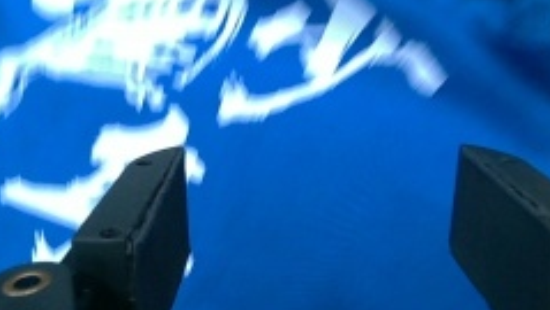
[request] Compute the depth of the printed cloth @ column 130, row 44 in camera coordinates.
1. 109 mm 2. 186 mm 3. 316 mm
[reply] 2
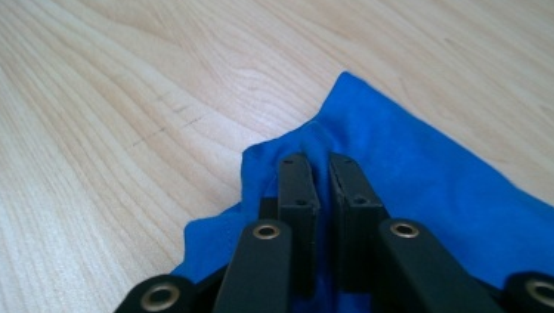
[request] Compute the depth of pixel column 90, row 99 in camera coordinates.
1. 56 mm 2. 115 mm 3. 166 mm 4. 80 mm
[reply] 3
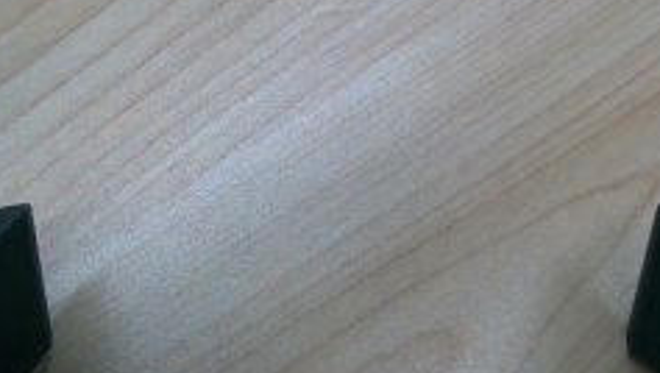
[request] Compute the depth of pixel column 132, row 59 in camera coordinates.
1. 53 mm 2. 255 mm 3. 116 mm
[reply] 3
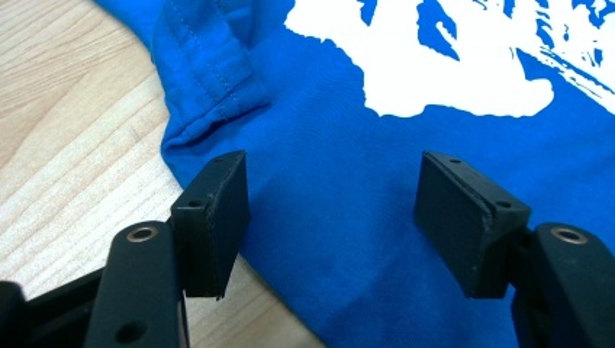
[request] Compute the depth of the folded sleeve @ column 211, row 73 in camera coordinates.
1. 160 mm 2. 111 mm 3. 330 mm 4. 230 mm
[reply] 2
